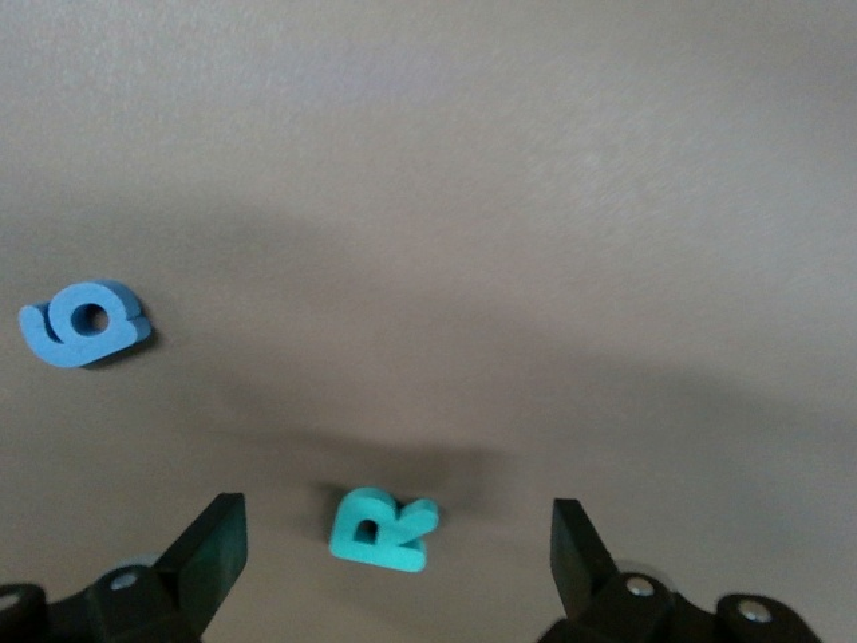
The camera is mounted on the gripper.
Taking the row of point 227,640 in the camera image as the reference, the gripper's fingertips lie above it.
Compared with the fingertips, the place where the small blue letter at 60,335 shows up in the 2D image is higher.
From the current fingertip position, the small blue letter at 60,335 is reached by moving 0.104 m to the left, 0.060 m up and 0.001 m back.
